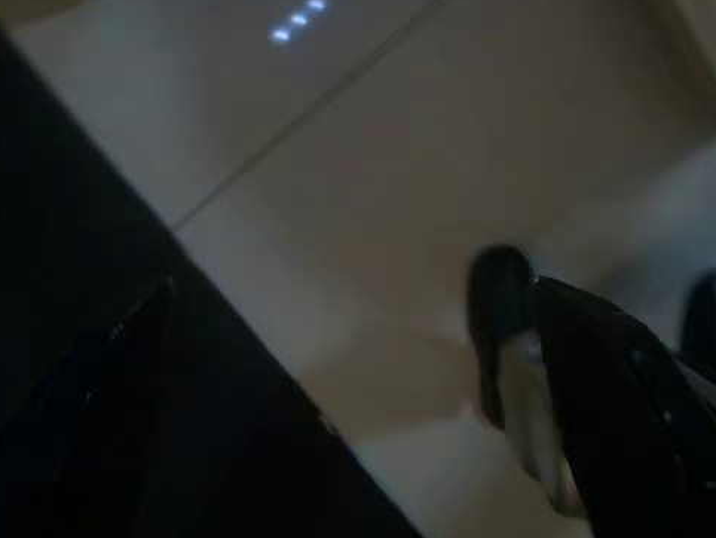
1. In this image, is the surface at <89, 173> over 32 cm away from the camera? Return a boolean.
true
